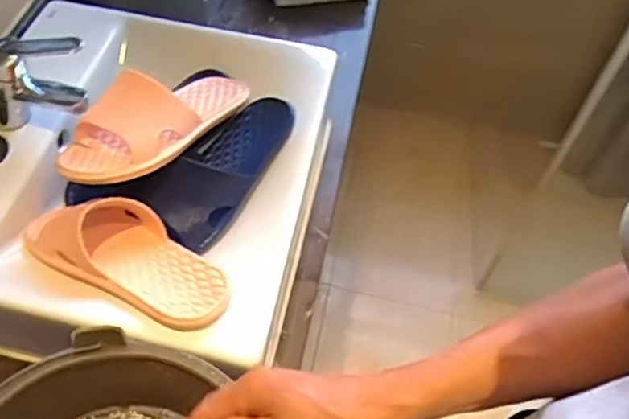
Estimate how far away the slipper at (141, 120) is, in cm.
70.4
